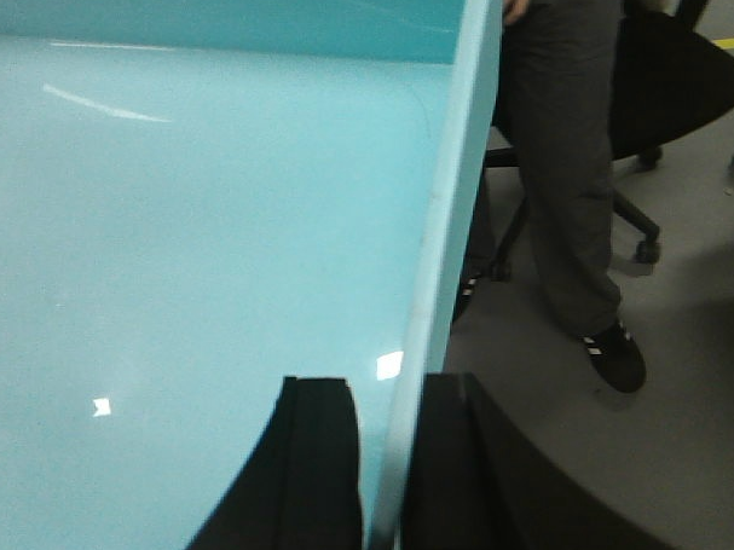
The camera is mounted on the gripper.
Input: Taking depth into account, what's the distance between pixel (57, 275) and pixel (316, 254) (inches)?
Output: 3.9 inches or so.
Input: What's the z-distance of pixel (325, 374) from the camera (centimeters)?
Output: 20.4 centimeters from the camera.
